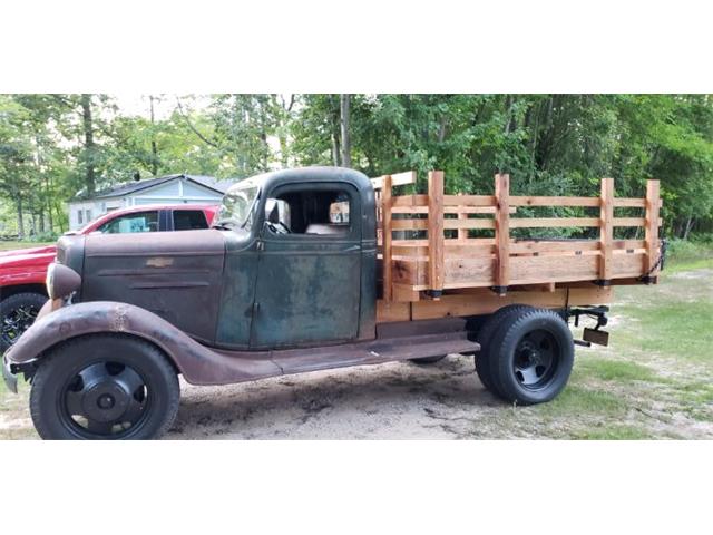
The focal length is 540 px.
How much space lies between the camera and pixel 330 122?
36.8ft

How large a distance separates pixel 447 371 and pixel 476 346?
1190 mm

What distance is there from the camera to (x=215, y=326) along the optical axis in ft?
13.3

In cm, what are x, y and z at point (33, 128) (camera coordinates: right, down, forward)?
(-758, -326, 1280)

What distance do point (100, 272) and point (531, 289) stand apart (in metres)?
3.58

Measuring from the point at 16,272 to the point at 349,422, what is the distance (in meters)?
4.39

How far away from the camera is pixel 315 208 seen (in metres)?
4.60

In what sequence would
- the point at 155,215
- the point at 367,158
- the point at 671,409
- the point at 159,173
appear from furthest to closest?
the point at 159,173 → the point at 367,158 → the point at 155,215 → the point at 671,409

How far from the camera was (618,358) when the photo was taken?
6188 millimetres

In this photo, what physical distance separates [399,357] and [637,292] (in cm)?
912

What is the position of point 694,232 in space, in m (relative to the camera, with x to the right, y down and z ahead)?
(14.29, -1.48, 23.00)

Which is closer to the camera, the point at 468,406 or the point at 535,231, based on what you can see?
the point at 468,406

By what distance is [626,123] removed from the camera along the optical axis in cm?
1565

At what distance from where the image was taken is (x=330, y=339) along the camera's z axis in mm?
4340

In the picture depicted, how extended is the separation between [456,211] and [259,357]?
247cm

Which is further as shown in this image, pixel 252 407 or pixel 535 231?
pixel 535 231

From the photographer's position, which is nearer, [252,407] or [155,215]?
[252,407]

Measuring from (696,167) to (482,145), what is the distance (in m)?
11.2

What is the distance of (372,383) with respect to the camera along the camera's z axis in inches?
204

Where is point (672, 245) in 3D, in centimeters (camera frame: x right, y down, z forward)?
(1101, -76, 1898)

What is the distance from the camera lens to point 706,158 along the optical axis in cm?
1773

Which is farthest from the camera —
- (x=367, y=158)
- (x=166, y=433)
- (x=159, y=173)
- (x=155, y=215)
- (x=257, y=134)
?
(x=159, y=173)

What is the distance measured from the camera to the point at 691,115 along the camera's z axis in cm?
1814
